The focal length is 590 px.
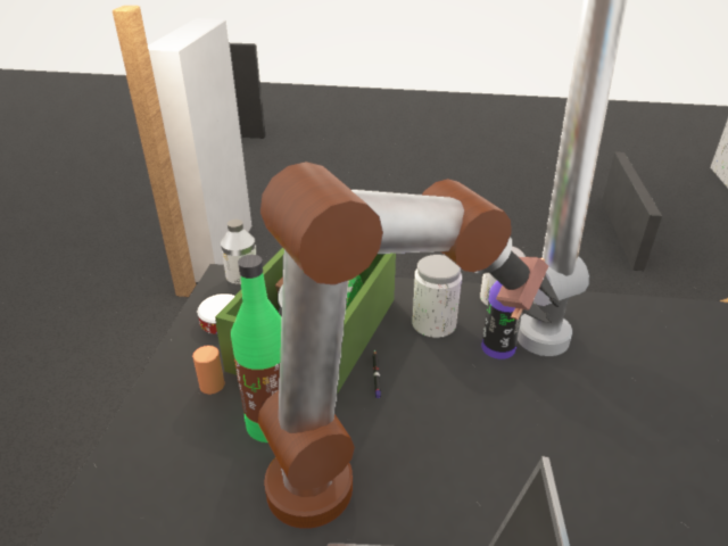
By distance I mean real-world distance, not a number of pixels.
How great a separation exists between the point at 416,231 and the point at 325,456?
29.5 centimetres

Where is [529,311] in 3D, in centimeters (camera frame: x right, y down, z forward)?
(24.4, 5.6, 85.5)

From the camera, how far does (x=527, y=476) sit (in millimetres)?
832

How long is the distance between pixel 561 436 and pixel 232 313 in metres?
0.555

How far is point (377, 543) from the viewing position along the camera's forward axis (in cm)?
75.1

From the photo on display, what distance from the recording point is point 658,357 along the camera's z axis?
40.69 inches

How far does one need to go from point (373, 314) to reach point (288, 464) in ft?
1.366

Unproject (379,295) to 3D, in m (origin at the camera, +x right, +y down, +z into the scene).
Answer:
(0.028, 0.041, 1.071)

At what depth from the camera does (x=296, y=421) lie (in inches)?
27.28

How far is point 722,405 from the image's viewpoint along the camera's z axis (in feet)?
3.082

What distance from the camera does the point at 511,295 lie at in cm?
83.6

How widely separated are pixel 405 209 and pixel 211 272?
0.720 m

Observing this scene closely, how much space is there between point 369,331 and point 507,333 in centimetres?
24.6

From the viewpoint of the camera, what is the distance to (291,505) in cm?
75.8

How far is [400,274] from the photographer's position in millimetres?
2890

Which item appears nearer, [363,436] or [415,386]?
[363,436]

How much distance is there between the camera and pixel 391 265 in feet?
3.631

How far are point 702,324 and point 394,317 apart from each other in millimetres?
595

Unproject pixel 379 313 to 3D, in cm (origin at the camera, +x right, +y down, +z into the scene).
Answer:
(2.9, 7.6, 109.7)
